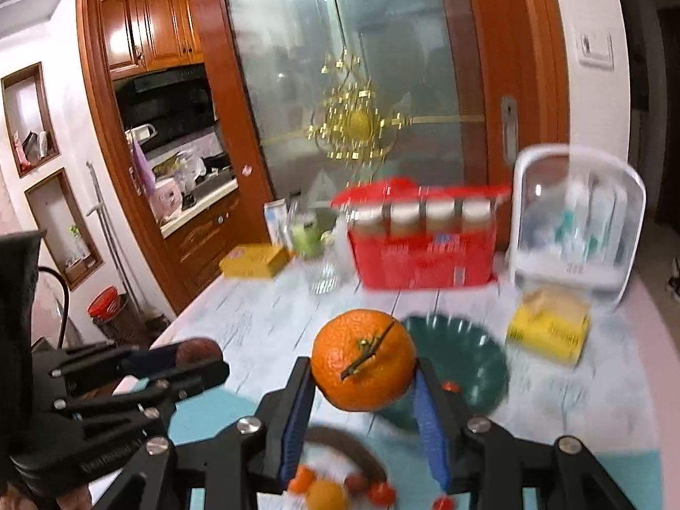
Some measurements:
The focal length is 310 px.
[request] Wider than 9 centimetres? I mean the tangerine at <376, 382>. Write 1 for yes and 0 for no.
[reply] 0
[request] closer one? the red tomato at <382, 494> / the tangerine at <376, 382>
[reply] The tangerine.
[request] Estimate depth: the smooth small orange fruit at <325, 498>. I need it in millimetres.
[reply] 302 millimetres.
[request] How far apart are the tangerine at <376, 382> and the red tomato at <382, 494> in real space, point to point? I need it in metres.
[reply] 0.308 metres.
